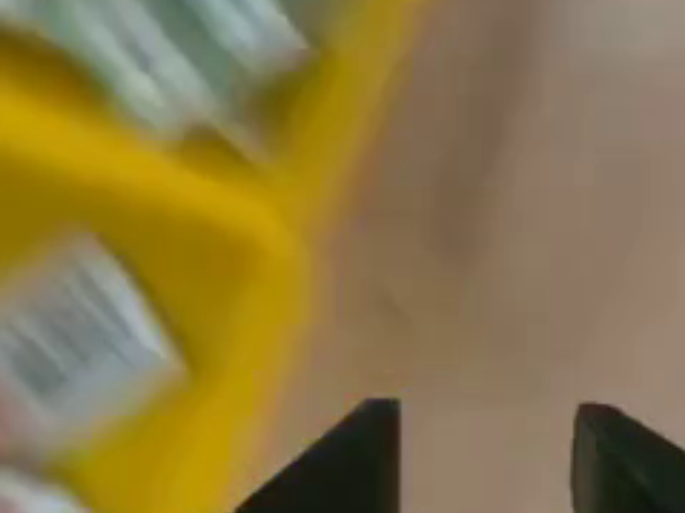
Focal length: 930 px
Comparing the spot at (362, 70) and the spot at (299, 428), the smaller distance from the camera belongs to the spot at (362, 70).
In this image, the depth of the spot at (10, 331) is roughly 8.2 inches.
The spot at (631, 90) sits 8.3 inches from the camera.
